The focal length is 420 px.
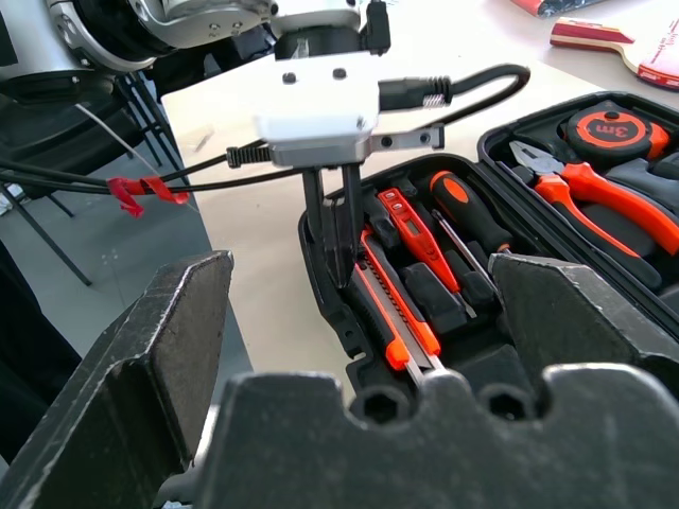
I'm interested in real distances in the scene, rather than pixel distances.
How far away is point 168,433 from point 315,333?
0.634ft

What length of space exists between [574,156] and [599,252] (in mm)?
95

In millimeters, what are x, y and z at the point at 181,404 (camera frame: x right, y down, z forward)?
(-24, 24, 67)

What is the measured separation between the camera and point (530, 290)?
8.4cm

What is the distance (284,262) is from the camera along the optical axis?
30.2cm

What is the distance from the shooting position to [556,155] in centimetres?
28.6

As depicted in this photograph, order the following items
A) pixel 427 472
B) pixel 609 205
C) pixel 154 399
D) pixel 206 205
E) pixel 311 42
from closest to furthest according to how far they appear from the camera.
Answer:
pixel 427 472
pixel 154 399
pixel 311 42
pixel 609 205
pixel 206 205

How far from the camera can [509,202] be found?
0.863 feet

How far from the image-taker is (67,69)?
24.7 cm

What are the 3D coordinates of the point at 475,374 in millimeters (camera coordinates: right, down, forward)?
(70, 60, 207)

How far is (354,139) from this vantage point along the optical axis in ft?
0.54

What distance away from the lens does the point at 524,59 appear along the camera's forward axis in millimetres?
388

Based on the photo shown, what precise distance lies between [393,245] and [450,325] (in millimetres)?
69

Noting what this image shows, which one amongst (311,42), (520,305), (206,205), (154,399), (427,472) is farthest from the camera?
(206,205)

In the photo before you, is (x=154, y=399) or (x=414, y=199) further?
(x=414, y=199)

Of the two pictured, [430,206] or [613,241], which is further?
[430,206]

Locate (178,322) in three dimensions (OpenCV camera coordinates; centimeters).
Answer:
(-2.5, 1.1, 6.8)

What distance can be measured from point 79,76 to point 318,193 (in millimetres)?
172

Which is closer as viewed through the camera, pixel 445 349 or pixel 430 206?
pixel 445 349

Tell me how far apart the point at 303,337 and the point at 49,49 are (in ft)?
0.74

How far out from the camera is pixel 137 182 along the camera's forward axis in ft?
0.99

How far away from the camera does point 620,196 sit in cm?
24.7

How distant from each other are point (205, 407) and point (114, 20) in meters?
0.25
